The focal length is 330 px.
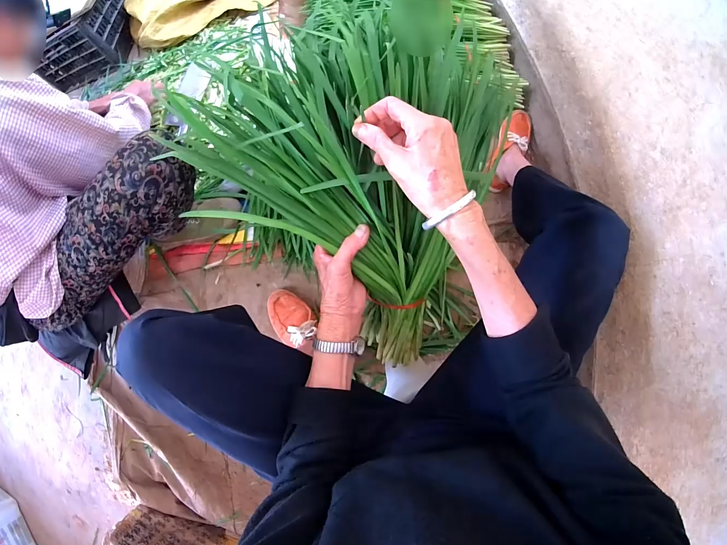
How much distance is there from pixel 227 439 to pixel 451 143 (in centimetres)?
38.8

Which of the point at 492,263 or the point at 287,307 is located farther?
the point at 287,307

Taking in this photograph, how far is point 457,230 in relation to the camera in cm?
27.5

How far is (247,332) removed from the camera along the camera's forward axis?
369 millimetres

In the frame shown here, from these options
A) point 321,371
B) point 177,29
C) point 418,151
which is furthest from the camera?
point 177,29

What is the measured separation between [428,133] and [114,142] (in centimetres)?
49.4

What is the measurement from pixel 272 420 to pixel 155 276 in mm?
574

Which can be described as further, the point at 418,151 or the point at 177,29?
the point at 177,29

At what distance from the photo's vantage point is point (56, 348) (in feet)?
1.618

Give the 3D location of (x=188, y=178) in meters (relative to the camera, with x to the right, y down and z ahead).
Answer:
(-0.225, -0.125, 0.380)

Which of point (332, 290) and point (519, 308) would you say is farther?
point (332, 290)

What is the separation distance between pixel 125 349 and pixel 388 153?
0.329 metres

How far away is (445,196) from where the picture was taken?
0.268 meters

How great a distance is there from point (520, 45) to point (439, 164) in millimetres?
735

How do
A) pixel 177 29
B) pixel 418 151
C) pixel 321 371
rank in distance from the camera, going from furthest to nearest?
pixel 177 29 > pixel 321 371 > pixel 418 151

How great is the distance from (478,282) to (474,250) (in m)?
0.036

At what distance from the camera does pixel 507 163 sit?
0.676 metres

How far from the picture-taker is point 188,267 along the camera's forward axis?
2.371 feet

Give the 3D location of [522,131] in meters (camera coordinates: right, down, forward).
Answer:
(0.414, -0.350, 0.725)

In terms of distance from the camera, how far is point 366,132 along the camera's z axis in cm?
29.3

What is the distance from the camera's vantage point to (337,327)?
39.8 centimetres

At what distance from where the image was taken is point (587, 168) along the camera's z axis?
0.577 m

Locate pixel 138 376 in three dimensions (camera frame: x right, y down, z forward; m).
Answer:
(-0.234, 0.113, 0.282)
